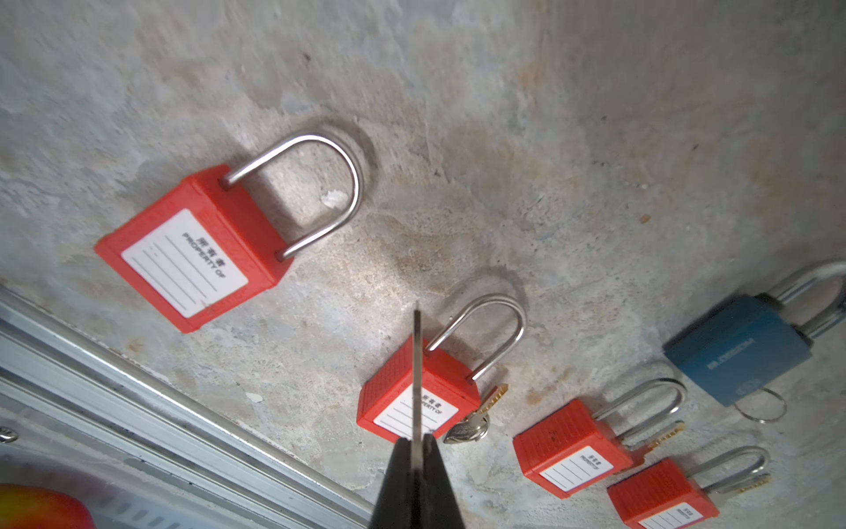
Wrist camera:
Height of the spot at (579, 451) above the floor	2 centimeters
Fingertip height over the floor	5 centimeters
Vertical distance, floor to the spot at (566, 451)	2 centimeters
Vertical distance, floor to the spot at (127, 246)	2 centimeters
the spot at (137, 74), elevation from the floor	0 centimeters
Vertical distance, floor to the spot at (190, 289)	2 centimeters
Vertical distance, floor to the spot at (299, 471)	0 centimeters
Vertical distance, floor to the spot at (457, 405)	2 centimeters
